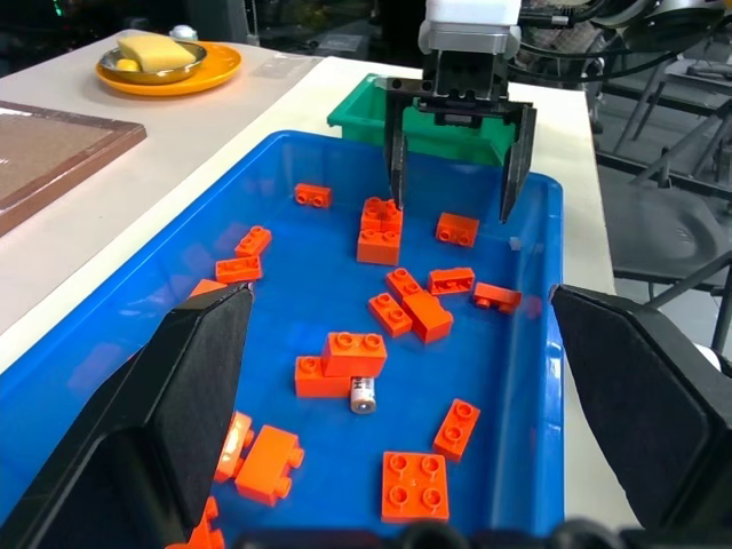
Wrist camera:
is the spot at pixel (x=370, y=252) closer than 810 millimetres to the camera
Answer yes or no.
Answer: Yes
Need depth of the spot at pixel (x=28, y=104) from the camera. Measure in mm. Digits only.
Answer: 547
What distance is the spot at pixel (x=92, y=286) from the camera at? Measure in mm. Digits only.
Answer: 319
depth of the spot at pixel (x=531, y=229)
Measure in mm. Digits only.
Answer: 338
How far is the spot at pixel (x=381, y=511) from where the picture was taken? Measure in mm. Digits only.
Answer: 209
